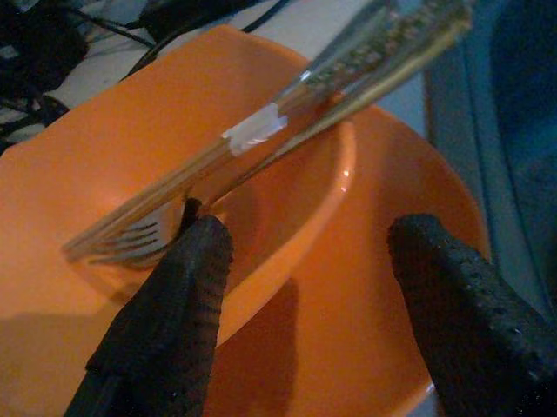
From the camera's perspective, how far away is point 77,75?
0.420 m

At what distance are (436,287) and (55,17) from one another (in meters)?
0.510

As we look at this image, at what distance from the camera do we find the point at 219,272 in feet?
0.285

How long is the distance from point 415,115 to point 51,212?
0.202m

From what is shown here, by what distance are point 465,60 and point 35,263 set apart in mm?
257

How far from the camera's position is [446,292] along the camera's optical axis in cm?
7.1

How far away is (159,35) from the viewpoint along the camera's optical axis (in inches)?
14.77

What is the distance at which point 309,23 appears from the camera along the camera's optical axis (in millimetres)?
289

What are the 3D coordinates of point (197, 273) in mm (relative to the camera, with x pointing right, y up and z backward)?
(-17, -14, -72)

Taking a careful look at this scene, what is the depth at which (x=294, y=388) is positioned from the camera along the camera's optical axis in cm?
11.4

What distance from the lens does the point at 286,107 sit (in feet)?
0.392

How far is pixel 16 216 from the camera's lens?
17.6 centimetres

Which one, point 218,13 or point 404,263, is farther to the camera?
point 218,13

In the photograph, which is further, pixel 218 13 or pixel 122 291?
pixel 218 13

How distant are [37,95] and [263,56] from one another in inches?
13.27

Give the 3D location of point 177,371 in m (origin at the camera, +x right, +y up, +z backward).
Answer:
(-0.018, -0.029, -0.062)
